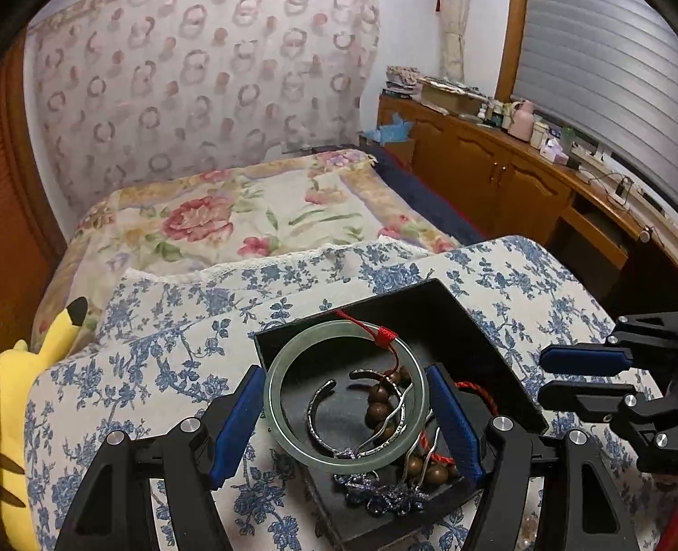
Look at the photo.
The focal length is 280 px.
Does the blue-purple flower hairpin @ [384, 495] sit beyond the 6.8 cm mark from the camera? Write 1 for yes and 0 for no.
1
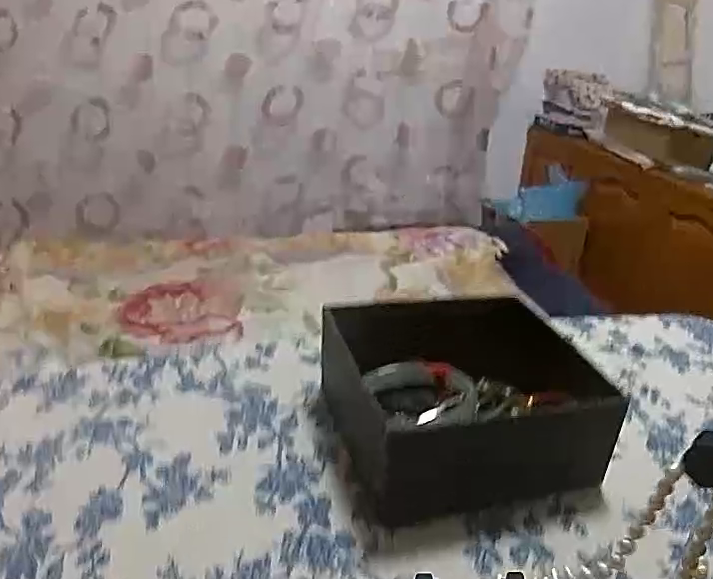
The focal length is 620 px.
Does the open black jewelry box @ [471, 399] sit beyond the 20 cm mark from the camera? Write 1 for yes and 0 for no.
1
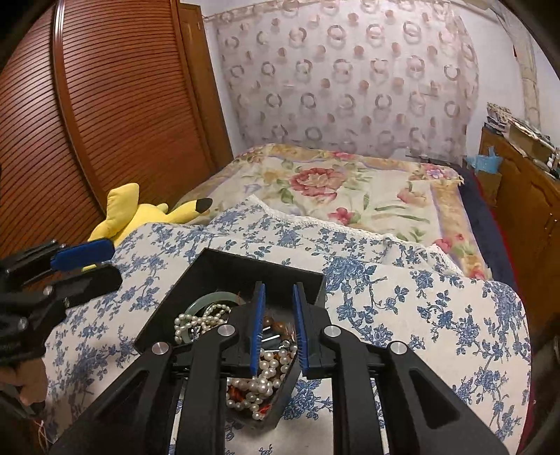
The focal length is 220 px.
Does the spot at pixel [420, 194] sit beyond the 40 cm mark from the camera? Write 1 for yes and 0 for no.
1
